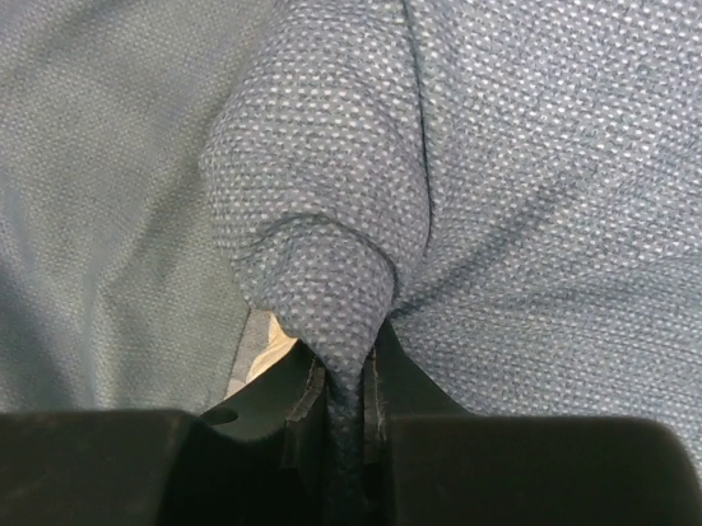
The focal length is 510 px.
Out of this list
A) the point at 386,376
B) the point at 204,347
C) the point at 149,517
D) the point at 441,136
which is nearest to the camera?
the point at 149,517

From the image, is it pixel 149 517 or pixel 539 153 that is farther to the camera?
pixel 539 153

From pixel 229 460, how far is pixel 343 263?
0.248 feet

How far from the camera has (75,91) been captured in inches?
6.66

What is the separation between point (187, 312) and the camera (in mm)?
180

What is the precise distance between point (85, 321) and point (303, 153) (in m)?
0.113

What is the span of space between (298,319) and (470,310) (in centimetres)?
6.6

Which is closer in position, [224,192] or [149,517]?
[149,517]

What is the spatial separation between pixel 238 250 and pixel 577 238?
0.308ft

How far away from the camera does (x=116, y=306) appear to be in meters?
0.177

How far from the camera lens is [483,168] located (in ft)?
0.438

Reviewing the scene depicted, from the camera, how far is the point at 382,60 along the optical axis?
0.394ft

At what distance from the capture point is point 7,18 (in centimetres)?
16.1

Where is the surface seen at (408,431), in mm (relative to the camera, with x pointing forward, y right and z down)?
(34, 4, 11)

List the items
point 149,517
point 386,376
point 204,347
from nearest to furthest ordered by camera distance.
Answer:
point 149,517 → point 386,376 → point 204,347

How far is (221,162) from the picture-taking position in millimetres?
122

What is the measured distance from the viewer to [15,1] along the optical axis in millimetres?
160

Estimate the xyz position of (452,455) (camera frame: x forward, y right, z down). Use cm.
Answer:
(3.2, 0.7, 1.2)

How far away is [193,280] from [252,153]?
7.6cm

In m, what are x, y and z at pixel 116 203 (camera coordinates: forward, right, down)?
(0.176, -0.081, -0.021)

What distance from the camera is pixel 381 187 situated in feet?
0.393

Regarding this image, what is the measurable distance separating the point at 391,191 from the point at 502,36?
0.049 m
